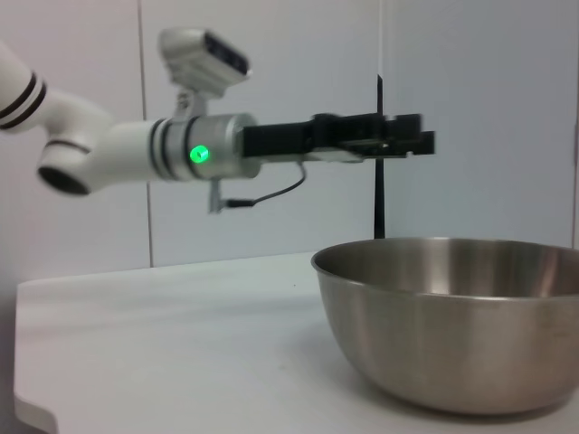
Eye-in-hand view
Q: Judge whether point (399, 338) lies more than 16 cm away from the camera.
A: Yes.
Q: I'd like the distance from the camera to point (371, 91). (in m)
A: 1.013
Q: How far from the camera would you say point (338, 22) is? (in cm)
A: 96.4
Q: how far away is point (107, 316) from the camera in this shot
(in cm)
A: 64.5
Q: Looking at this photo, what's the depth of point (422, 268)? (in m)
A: 0.538
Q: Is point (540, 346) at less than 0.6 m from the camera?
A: Yes.
